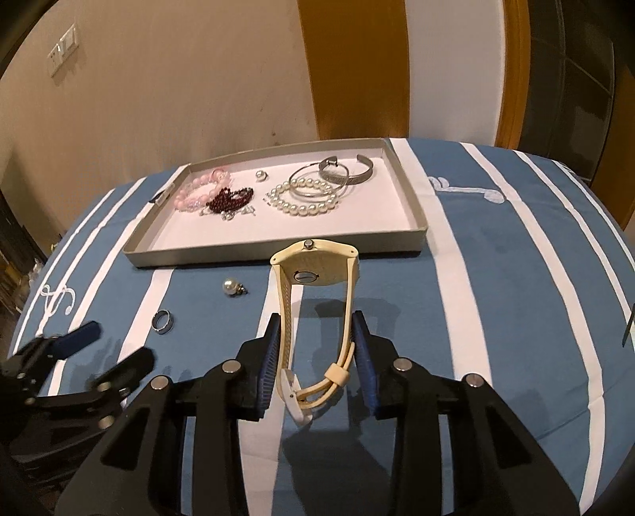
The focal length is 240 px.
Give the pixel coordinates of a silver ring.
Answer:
(163, 322)

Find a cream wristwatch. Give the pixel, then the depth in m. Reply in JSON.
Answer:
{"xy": [316, 266], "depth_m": 0.129}

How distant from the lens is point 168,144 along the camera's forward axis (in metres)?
0.42

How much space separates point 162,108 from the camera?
356 millimetres

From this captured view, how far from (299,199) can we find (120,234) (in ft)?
0.92

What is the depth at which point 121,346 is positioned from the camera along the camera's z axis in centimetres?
16.0

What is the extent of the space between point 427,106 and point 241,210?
1.169 ft

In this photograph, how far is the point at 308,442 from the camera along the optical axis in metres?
0.11

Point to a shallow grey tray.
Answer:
[278,248]

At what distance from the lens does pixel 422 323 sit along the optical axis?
15.2cm

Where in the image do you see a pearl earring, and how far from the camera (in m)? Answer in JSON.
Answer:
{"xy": [230, 287], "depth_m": 0.183}

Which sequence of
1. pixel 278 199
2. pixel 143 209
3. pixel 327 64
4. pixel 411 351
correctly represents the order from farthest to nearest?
pixel 143 209
pixel 327 64
pixel 278 199
pixel 411 351

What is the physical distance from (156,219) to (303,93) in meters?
0.31

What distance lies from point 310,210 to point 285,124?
26.1 cm

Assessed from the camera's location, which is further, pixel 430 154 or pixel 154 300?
pixel 430 154

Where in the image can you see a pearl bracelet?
(306,201)

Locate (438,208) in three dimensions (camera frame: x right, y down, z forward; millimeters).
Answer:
(126, -52, 229)

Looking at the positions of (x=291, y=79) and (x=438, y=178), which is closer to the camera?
(x=438, y=178)

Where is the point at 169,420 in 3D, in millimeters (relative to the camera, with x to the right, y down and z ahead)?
(-43, 47, 50)

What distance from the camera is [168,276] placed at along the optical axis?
20.8 cm

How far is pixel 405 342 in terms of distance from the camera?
5.71 inches

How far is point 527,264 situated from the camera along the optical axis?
16.5cm
